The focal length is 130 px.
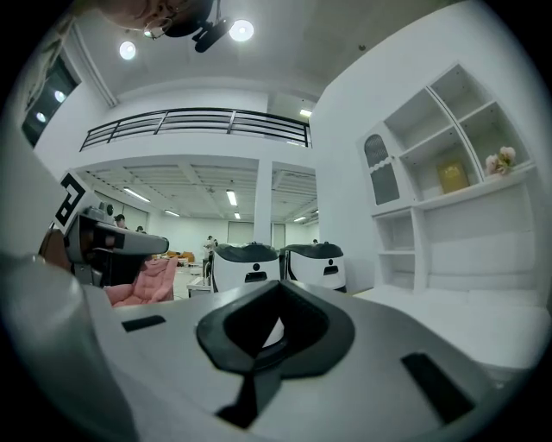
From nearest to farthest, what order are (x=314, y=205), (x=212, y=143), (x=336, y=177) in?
(x=336, y=177) < (x=212, y=143) < (x=314, y=205)

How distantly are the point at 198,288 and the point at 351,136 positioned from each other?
8.513 feet

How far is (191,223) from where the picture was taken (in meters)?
5.281

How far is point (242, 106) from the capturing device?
2362 millimetres

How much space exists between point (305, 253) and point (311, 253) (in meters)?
0.054

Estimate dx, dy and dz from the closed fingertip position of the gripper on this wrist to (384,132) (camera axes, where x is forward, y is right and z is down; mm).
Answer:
(536, 715, -633)

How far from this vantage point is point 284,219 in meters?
5.514

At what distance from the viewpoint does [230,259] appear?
0.850 metres

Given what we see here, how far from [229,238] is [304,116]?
5.276m

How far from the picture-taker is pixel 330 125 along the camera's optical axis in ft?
5.399

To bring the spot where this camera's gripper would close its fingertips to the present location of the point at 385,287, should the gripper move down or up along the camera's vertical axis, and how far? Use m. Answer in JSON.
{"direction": "down", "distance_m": 0.405}

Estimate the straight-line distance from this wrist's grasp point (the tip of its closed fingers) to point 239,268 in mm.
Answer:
834

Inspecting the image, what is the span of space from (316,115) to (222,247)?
2.720 metres

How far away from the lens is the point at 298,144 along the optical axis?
2310 mm

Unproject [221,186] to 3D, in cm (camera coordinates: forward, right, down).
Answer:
(310.8, -147.5, -82.3)

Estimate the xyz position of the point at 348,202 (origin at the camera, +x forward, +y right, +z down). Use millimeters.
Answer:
(1347, 773, -177)

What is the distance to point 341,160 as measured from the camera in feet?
4.830

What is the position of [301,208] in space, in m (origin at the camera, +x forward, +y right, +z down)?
(5.007, 0.860, -0.385)

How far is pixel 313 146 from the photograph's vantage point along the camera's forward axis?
221.4cm

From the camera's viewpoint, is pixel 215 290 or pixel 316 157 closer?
pixel 215 290

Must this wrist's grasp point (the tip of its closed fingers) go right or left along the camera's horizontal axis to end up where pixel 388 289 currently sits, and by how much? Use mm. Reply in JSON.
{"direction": "right", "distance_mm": 699}

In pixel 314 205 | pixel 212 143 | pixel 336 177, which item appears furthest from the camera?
pixel 314 205

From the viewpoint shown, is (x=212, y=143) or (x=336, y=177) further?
(x=212, y=143)

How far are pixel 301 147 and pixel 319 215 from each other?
1.223 meters

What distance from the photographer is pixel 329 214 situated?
1.694 meters

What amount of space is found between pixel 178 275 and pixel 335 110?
597.7 centimetres
